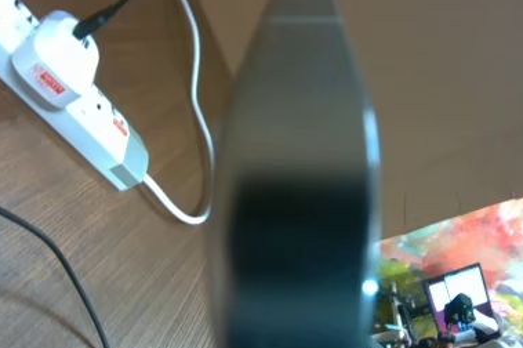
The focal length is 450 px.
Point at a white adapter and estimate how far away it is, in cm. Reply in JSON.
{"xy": [55, 60], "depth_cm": 31.0}
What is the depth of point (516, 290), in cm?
234.1
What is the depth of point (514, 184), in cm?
84.9
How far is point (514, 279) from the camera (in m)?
2.320
